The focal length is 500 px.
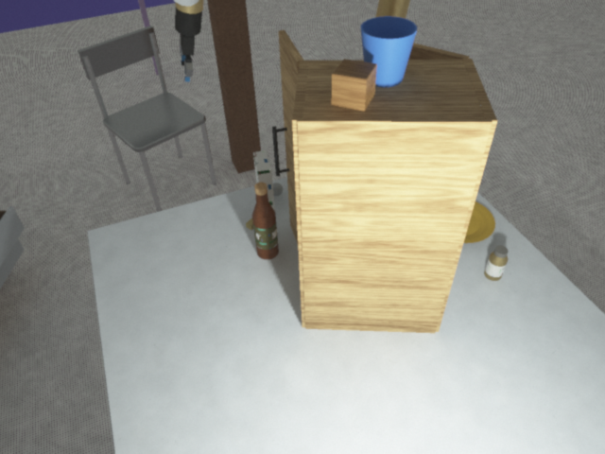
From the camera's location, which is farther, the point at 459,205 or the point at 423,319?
the point at 423,319

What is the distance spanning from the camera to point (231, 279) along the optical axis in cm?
130.3

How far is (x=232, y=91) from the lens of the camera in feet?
8.961

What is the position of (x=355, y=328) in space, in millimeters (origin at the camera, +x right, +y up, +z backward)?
(124, -237, -1175)

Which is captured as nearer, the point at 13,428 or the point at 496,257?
the point at 496,257

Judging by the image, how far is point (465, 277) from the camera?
4.225ft

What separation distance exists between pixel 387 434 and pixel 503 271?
0.519m

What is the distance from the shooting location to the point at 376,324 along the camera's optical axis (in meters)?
1.160

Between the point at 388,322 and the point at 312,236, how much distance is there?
0.318 meters

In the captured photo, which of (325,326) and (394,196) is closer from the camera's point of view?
(394,196)

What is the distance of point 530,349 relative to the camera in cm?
113.3

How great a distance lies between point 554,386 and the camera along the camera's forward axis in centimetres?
106.8

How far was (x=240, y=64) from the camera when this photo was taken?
2.651 metres

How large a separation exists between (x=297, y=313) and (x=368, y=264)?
0.928 ft

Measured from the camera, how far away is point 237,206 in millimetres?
1509

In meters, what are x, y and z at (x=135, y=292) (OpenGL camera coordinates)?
(-0.428, -0.168, -1.280)

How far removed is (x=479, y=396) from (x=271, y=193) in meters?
0.727
